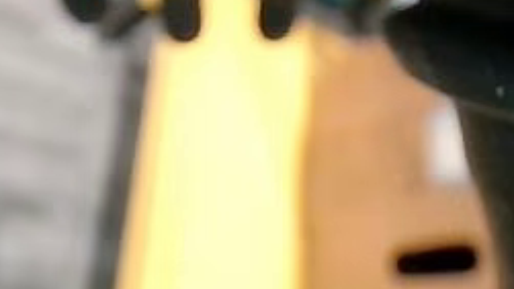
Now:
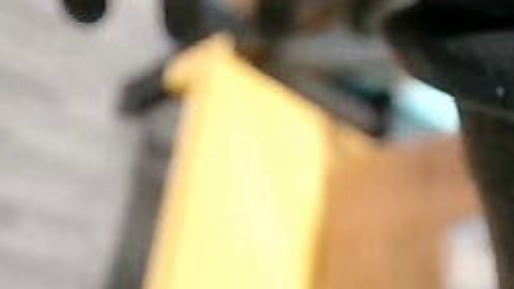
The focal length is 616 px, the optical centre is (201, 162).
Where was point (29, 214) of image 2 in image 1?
[15, 142]
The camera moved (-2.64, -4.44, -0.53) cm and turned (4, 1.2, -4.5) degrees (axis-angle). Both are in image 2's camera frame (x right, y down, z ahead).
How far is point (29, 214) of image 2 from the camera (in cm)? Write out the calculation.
Match in image 1: (15, 142)
Lens distortion: small
With the camera's turn undone = (15, 142) rotated by (-4, -1.2, 4.5) degrees = (1, 170)
Parallax in y = 170 - 214 = -44 px
Pixels from centre = 170 - 162 = 8 px
Depth = (focal length * move down - pixels from centre * move ahead) / parallax = (616 * (-4.44) - 8 * (-0.53)) / (-44) = (-2735.04 - (-4.24)) / (-44) = -2730.8 / (-44) = 62.1 cm
